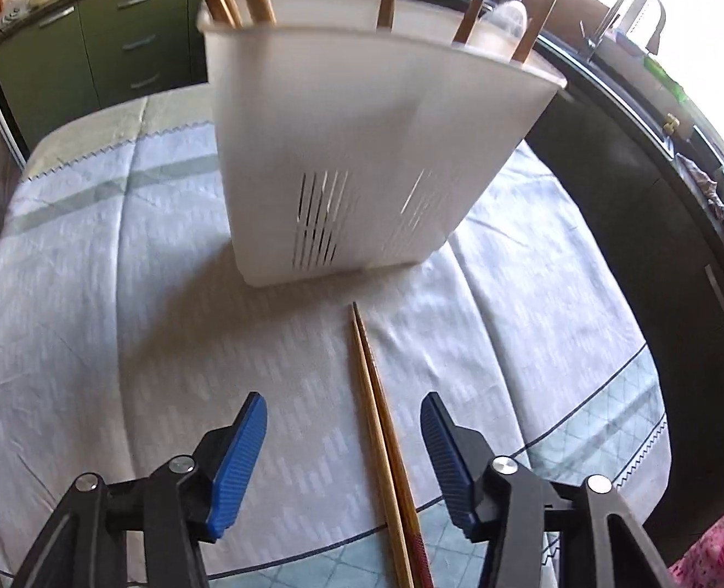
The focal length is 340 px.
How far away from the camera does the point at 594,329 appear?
26.0 cm

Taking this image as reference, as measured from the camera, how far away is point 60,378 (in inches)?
5.58

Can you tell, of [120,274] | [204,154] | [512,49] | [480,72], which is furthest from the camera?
[204,154]

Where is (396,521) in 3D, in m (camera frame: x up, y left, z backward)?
(-0.124, -0.021, -0.153)

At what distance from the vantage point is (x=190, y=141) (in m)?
0.250

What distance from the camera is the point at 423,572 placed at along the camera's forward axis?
141mm

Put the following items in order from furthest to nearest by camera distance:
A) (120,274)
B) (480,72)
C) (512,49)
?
(120,274) > (512,49) > (480,72)

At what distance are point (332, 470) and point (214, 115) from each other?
173 mm

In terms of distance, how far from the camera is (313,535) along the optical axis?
0.144m

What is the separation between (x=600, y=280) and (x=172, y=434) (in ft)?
1.298

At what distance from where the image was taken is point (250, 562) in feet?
0.421

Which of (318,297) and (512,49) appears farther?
(318,297)

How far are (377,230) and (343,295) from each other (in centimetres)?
5.2

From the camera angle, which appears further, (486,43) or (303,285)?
(303,285)

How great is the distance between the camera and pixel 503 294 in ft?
0.804

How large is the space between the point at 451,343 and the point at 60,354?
26.0cm

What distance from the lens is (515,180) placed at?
325mm

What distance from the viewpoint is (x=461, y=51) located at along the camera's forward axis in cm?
8.5

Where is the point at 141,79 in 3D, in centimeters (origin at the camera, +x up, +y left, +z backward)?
(101.5, 98.3, -106.6)

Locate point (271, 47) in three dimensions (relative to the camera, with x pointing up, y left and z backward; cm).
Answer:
(6.7, 2.3, -7.0)

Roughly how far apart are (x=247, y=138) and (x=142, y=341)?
140 mm

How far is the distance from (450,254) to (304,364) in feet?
0.450

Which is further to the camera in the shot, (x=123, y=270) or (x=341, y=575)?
(x=123, y=270)
